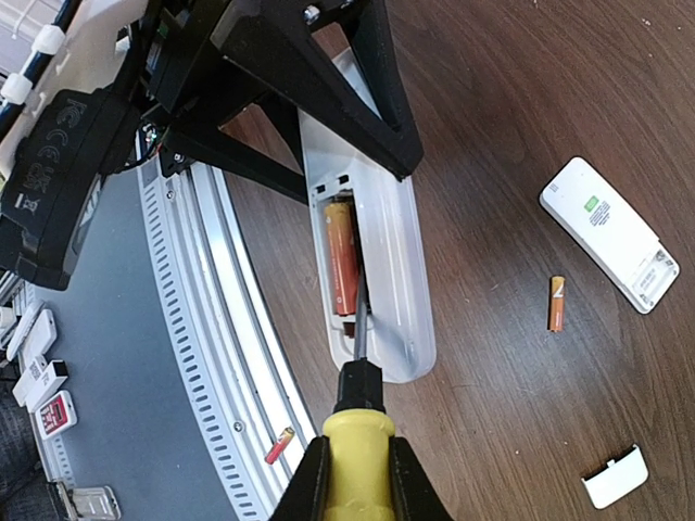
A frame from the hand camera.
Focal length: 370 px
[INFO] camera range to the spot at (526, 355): 10.5 in
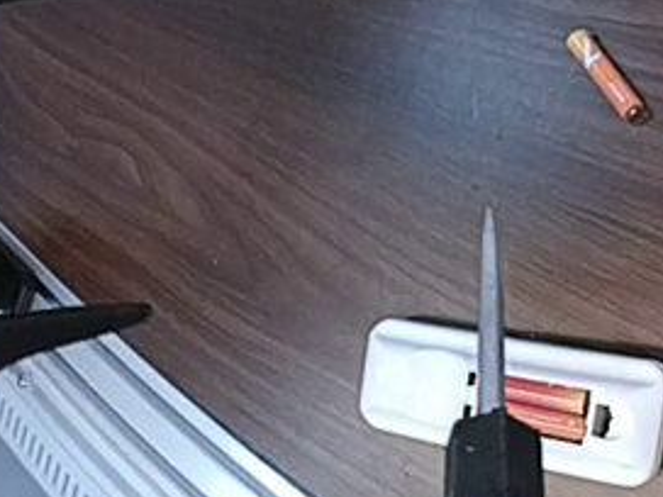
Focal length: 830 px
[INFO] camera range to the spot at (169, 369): 17.9 in
